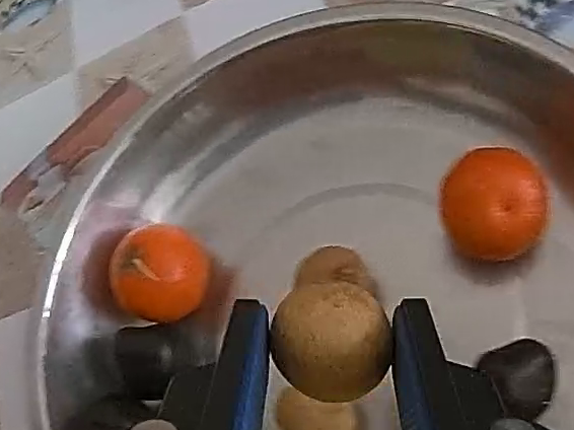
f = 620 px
**Question:** Does the orange located at column 491, row 196 need to move down or up in the image so that it reaches the small brown round fruit located at column 328, row 338?
**Answer:** down

**Question:** camera frame: the location of the metal tray located at column 316, row 132 relative to the orange located at column 491, row 196, as left/right, up/down, forward/back distances? Answer in inches. Use signs: + is right and up and forward.
**Answer:** -2.2, 0.9, 2.4

**Question:** Is the orange located at column 491, row 196 skinnier than 0.6 inches?
**Answer:** no

**Question:** Versus the small brown round fruit located at column 328, row 338, is the orange located at column 491, row 196 closer or farther in camera depth?
**Answer:** farther

**Question:** The orange located at column 491, row 196 stays where it is. Does the small brown round fruit located at column 328, row 338 need to be moved left or right to reach it?
**Answer:** right

